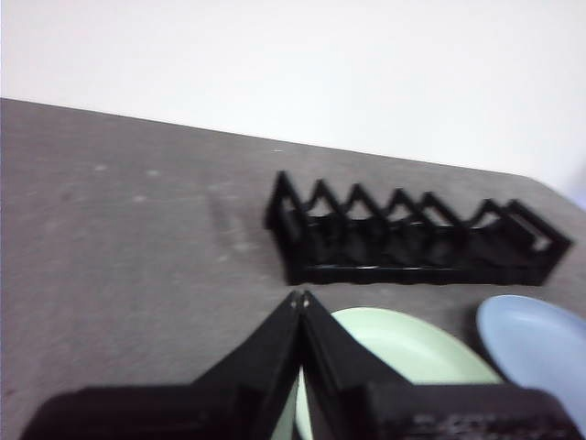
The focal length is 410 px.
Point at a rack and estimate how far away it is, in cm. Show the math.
Location: (411, 238)
Edge pixels: (266, 225), (559, 261)
Size in pixels = √((559 − 266)² + (261 − 225)²) = 295 px
Real size ≈ 40.6 cm
Depth = focal length × real size ÷ size in pixels = 410 × 40.6 ÷ 295 = 56.4 cm
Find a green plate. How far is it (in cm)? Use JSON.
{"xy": [404, 354], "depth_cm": 38.7}
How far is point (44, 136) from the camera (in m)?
0.560
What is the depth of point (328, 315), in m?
0.110
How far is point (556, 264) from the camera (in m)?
0.580
